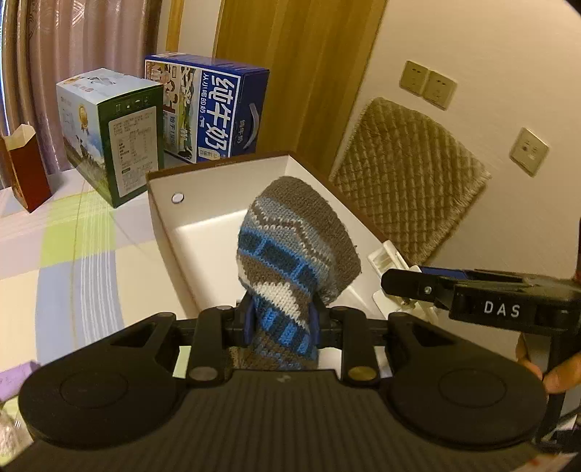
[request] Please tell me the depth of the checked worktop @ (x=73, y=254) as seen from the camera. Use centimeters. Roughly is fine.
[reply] 34 cm.
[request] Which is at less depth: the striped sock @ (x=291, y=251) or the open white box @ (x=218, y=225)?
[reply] The striped sock.
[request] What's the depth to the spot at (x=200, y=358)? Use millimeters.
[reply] 68 mm.
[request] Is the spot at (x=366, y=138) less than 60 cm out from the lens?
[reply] No.
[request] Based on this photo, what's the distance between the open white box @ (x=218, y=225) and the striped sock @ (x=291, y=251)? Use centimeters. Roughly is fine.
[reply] 34 cm.
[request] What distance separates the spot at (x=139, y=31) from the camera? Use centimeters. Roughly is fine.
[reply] 84 cm.
